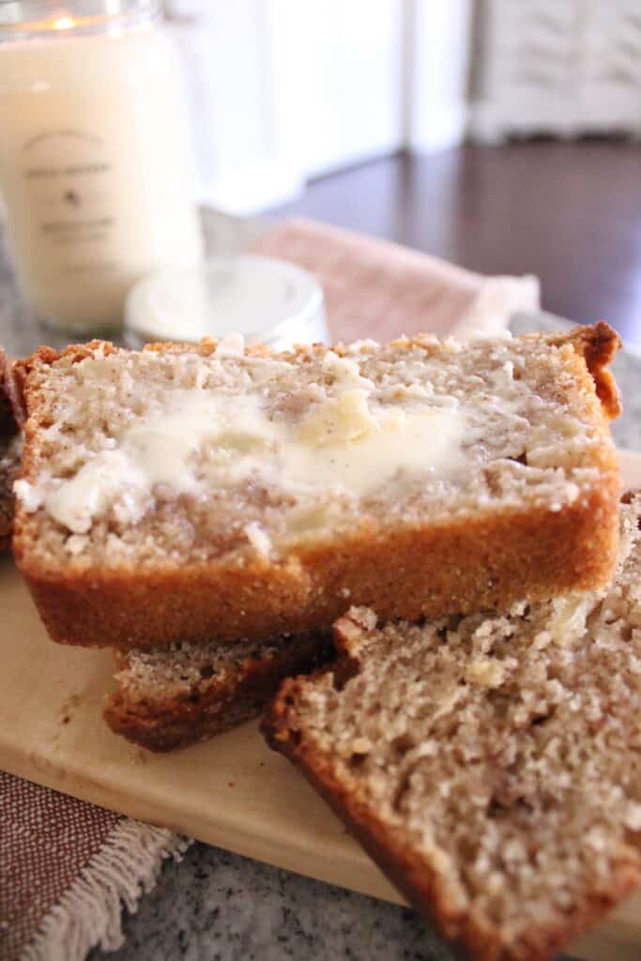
Query: Tell me the actual length of the white jar lid located at 229,304. Give it in inches. Format: JSON
Result: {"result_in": 2.5}
Query: What is the distance between the pink cloth napkin located at 394,285 and the white jar lid located at 229,304, measured point to point in inches? Format: JSON
Result: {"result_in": 3.8}
Query: From the camera, how far is the pink cloth napkin located at 394,285 in inches? Format: JSON
Result: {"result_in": 19.5}
Query: From the camera, how far is the white jar lid located at 229,304 in inches? Format: JSON
Result: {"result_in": 16.5}
